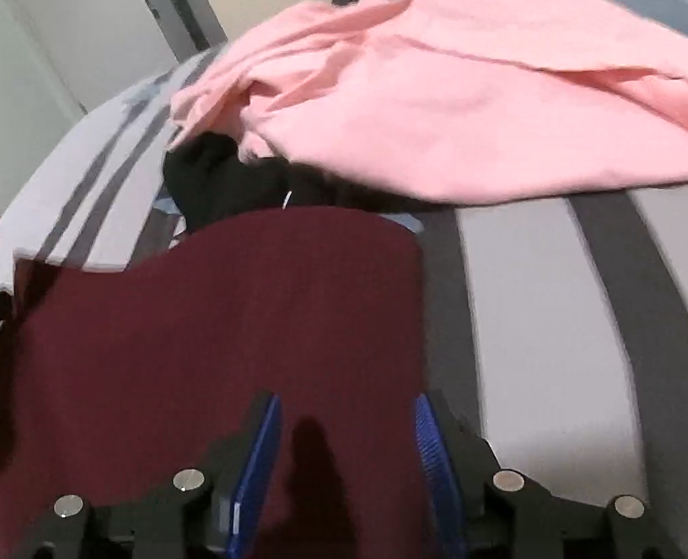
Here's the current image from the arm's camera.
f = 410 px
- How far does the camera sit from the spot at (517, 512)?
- 64 mm
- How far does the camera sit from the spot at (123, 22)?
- 1463 mm
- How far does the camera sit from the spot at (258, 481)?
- 85 mm
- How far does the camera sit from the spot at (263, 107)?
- 245 mm
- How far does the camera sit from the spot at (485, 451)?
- 84 mm
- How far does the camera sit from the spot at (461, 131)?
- 222 mm
